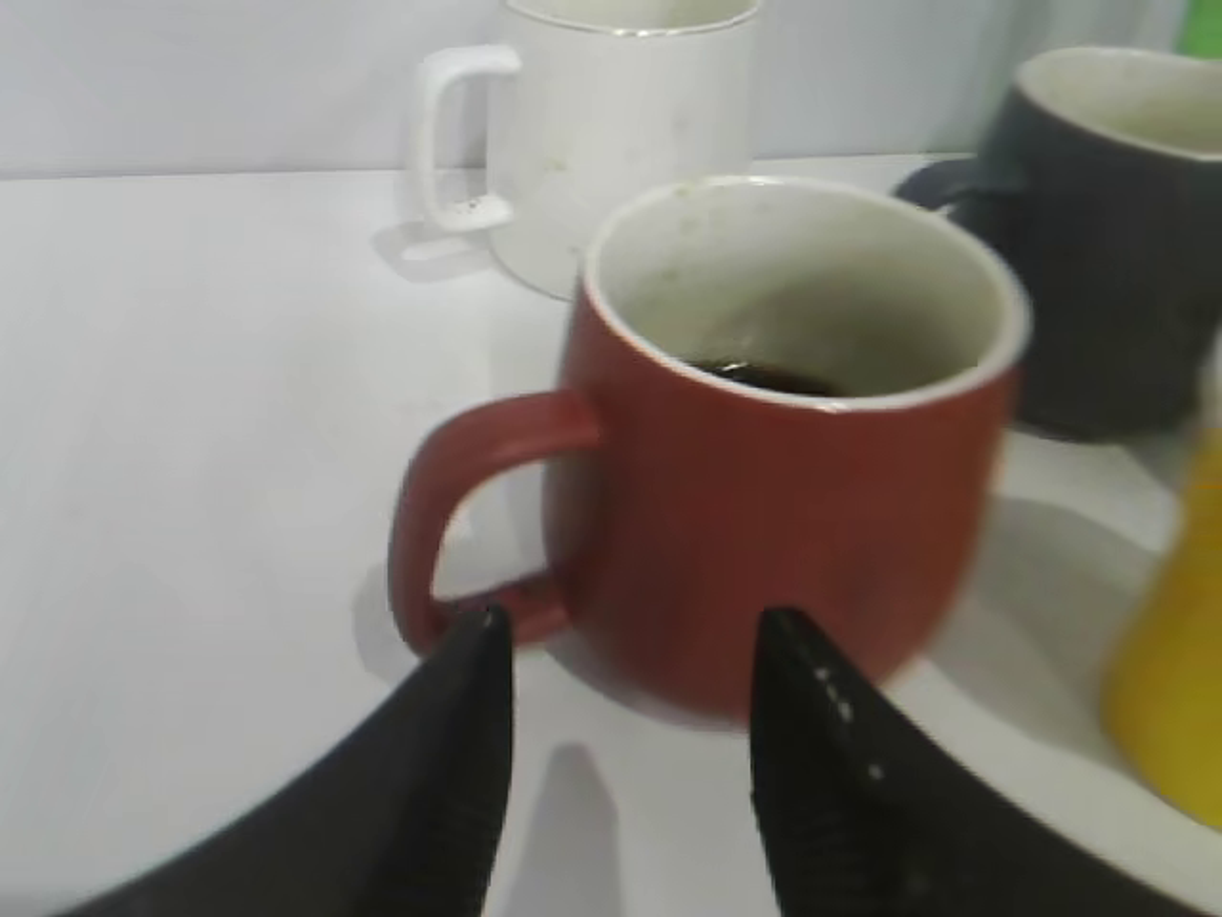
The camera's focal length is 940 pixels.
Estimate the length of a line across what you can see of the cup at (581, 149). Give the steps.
True span ≈ 11.0 cm
Edges: (413, 149), (749, 149)
Span in pixels = 749 − 413 = 336 px
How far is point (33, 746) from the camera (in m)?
0.180
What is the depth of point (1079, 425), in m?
0.263
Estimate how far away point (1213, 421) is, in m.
0.155
